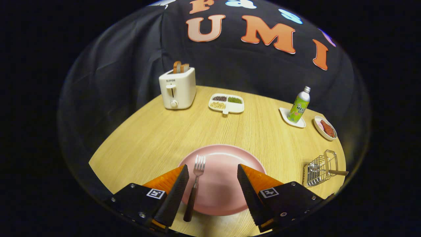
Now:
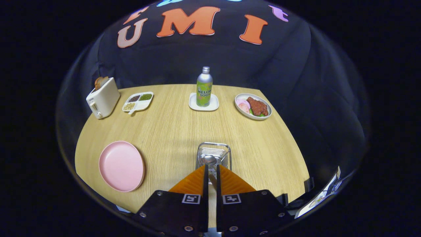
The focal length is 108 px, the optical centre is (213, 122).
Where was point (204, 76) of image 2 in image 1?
[305, 95]
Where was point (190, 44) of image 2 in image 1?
[274, 58]
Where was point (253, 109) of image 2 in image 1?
[326, 130]
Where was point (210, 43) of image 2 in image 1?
[290, 61]
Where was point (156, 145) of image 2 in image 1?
[267, 154]
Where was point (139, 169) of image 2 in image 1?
hidden
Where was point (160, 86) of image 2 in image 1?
[241, 93]
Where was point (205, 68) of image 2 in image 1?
[307, 87]
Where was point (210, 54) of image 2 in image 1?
[291, 73]
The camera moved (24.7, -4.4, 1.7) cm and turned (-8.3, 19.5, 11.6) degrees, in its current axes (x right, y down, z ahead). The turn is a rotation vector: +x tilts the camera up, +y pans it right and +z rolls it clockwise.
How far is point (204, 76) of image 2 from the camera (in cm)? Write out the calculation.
Match in image 1: (305, 95)
Lens distortion: too large to triangulate
Depth ~ 35.3 cm
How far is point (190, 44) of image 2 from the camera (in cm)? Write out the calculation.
Match in image 1: (274, 58)
Lens distortion: too large to triangulate
Depth ~ 45.0 cm
